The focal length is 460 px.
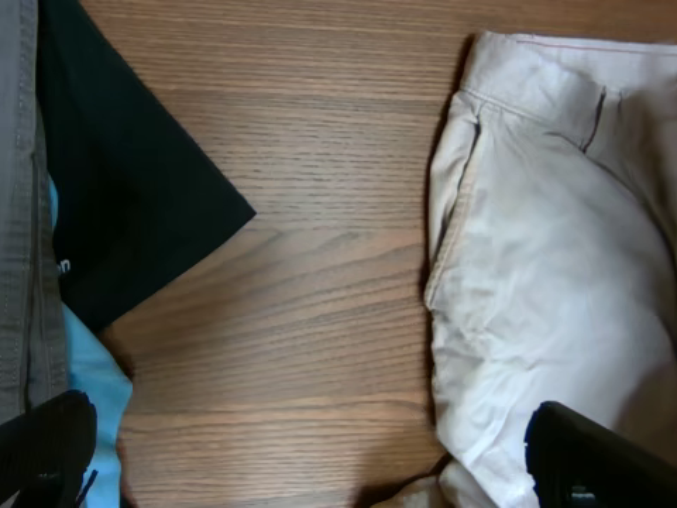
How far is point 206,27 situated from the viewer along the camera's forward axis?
28.6cm

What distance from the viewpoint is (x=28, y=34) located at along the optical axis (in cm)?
22.8

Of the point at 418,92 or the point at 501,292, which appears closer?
the point at 418,92

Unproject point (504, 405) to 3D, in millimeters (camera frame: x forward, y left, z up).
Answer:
(367, -130, -120)

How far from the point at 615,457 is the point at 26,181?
0.268 meters

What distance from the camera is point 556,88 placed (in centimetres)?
35.0

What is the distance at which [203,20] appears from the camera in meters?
0.286

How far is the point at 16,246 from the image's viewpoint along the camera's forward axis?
227mm

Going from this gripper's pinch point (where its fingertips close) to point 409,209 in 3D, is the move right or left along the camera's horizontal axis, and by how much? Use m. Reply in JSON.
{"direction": "right", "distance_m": 0.056}

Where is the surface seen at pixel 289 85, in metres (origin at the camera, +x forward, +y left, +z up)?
(0.303, 0.033, 0.112)

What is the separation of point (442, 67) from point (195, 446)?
318 mm

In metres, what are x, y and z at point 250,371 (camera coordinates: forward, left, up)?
(0.317, 0.062, -0.082)

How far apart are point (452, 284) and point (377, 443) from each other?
5.22 inches

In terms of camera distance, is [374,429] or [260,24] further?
[374,429]

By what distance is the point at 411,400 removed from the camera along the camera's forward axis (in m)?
0.349

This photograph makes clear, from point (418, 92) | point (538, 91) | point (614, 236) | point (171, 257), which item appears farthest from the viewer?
point (614, 236)

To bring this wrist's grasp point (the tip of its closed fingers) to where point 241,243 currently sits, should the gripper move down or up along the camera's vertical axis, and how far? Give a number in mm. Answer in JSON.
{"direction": "up", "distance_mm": 41}

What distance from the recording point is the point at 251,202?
30.5 cm

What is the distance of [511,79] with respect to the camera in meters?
0.341

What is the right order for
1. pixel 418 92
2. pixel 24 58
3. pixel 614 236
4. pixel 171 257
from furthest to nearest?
pixel 614 236 > pixel 418 92 > pixel 171 257 > pixel 24 58

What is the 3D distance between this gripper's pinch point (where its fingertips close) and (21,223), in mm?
213

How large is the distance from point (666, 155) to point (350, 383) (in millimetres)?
294

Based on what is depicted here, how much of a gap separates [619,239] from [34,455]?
0.414 meters

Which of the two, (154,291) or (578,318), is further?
(578,318)

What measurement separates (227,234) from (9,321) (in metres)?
0.131

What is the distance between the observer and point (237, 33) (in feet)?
0.957

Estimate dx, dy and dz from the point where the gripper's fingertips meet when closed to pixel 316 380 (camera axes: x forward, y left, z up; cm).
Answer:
(23.4, 1.0, -5.7)
